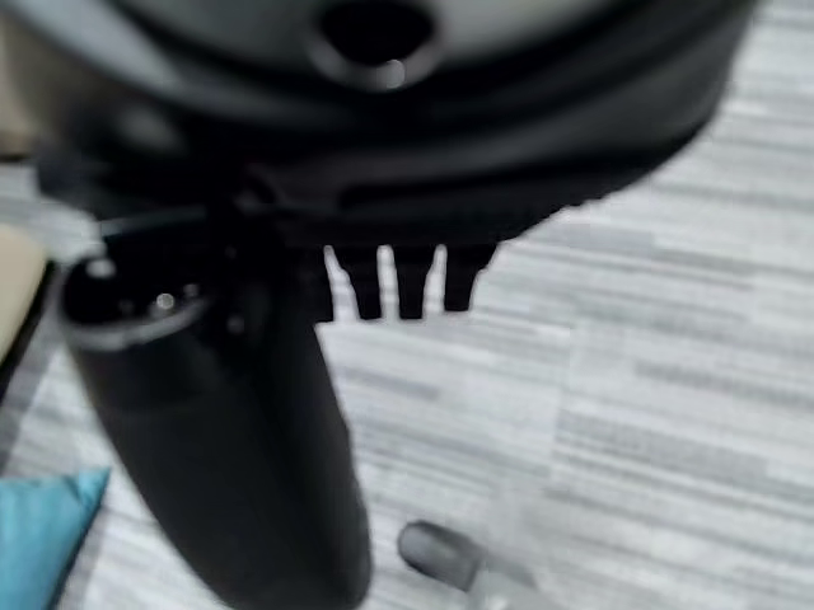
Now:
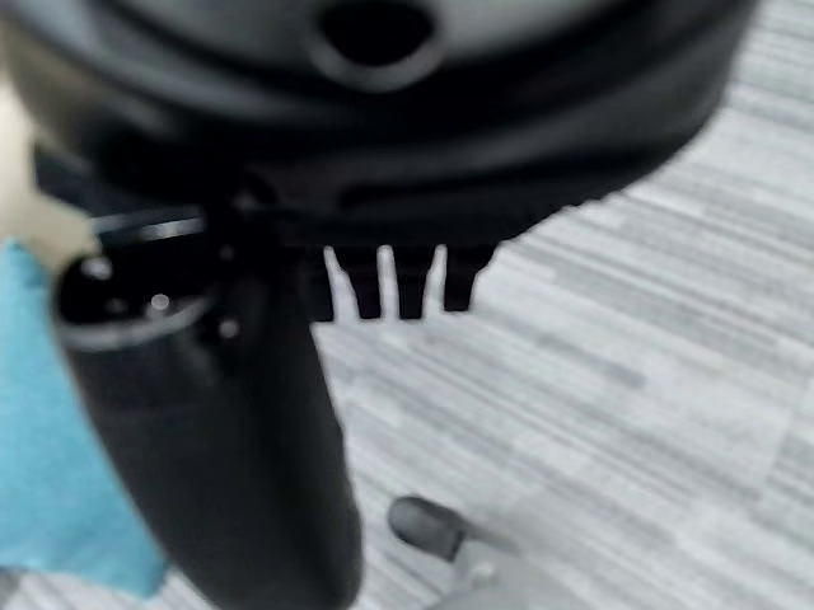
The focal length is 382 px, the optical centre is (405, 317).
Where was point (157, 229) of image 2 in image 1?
moved
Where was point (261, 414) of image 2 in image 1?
on the gripper
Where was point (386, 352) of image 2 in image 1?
hidden
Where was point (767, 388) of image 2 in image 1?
[535, 387]
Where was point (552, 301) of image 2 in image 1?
[351, 354]
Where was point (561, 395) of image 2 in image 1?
[370, 438]
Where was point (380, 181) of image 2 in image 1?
on the gripper
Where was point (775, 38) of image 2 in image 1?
hidden
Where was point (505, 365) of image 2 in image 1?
hidden
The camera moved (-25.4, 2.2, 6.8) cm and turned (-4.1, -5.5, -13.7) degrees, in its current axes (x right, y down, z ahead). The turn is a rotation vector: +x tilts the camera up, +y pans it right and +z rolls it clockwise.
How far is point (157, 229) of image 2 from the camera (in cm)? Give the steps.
In image 1: it moved, so can't triangulate
Estimated depth ≈ 5.3 cm
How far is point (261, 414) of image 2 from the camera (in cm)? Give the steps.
In image 1: it moves with the camera, so can't triangulate
Estimated depth ≈ 6.0 cm
